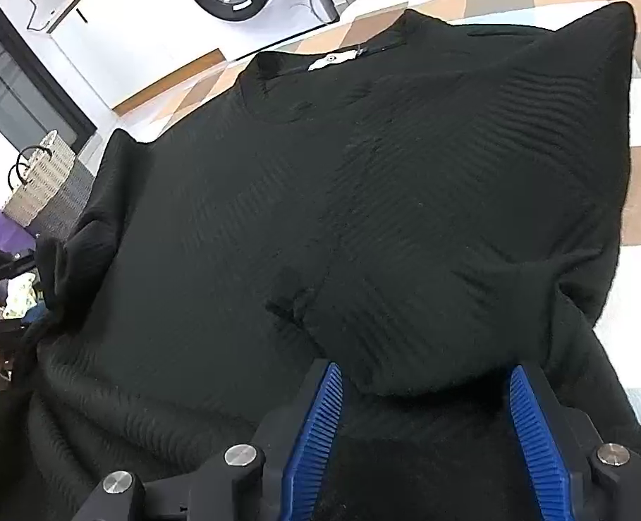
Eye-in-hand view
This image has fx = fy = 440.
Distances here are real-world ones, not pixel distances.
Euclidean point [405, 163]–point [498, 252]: 9.3 centimeters
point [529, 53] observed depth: 23.8 centimeters
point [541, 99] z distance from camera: 21.1 centimeters
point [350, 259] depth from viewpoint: 22.9 centimeters
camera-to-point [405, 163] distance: 25.4 centimeters
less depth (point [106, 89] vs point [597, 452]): Point [597, 452]
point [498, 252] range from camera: 18.6 centimeters
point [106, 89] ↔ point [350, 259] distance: 337.2 centimeters
